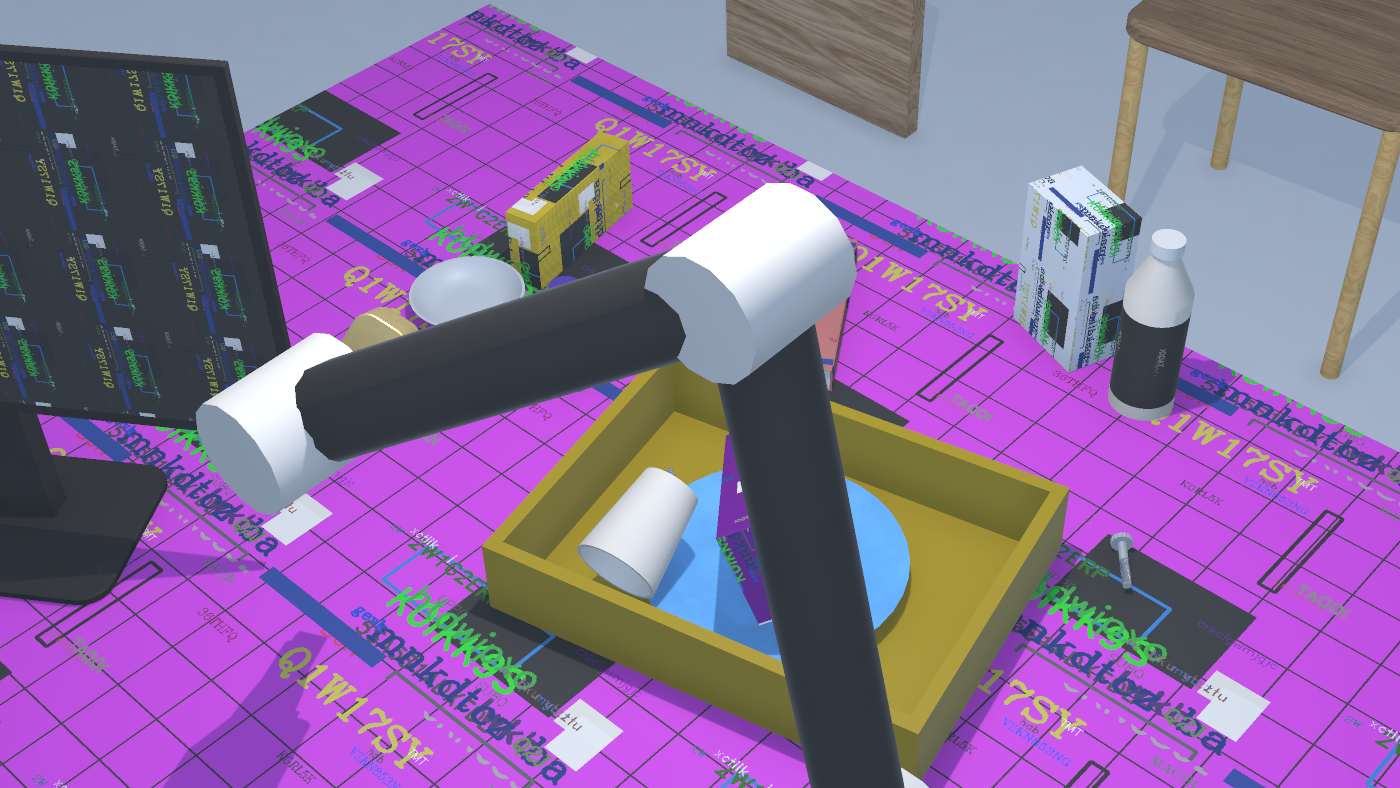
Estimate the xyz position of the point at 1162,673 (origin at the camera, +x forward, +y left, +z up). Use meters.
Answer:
(1.540, -0.380, -0.229)

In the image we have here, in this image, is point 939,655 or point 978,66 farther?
point 978,66

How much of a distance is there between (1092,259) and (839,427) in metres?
0.288

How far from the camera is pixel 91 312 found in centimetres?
149.6

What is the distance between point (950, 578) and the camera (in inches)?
63.76

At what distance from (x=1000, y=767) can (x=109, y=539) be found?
0.802m

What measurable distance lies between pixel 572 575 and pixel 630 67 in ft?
6.718

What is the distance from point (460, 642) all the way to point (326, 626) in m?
0.118

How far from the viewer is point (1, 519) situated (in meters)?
1.690

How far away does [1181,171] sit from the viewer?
3.157 metres

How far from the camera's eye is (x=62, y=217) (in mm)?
1433

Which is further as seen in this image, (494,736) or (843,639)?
(494,736)

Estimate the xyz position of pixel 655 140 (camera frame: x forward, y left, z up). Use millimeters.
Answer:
(2134, 51, 288)

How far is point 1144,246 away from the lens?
3.006 meters

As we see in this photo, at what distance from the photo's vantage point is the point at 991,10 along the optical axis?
3562 mm

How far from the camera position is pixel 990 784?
1.461 metres

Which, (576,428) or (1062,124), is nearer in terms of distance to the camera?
(576,428)
